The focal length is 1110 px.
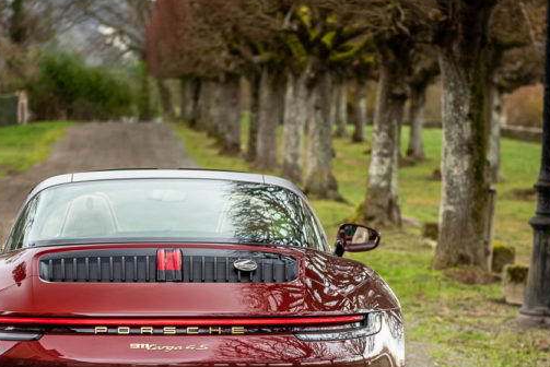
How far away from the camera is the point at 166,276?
4.41 meters

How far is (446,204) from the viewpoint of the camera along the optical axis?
48.5ft

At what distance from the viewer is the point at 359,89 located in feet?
167

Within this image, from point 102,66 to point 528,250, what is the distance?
57.7 metres

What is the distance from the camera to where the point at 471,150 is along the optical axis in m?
14.6

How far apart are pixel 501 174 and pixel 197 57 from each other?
1209 cm

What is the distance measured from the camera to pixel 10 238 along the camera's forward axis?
540cm

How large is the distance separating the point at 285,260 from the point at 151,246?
1.87 feet

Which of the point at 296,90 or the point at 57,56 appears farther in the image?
the point at 57,56

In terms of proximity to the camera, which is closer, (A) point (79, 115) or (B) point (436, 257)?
(B) point (436, 257)

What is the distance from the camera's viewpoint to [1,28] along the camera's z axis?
59.7m

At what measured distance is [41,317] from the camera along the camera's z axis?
13.7 ft

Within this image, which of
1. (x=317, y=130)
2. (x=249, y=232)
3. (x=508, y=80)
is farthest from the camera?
(x=508, y=80)

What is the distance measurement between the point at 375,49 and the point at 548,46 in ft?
37.0

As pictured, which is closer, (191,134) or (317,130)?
(317,130)

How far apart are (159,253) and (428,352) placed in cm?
488

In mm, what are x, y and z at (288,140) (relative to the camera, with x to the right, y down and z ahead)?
(339, -1106, 28505)

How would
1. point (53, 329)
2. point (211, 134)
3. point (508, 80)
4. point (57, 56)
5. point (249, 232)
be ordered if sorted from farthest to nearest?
point (57, 56), point (211, 134), point (508, 80), point (249, 232), point (53, 329)

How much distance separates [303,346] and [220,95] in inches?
1741

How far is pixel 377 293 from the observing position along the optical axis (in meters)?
4.70

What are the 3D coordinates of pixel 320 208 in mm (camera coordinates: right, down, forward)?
(968, 519, 23297)

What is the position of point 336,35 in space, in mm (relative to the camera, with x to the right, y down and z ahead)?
(1419, -3423, 25772)

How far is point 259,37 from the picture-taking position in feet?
97.2
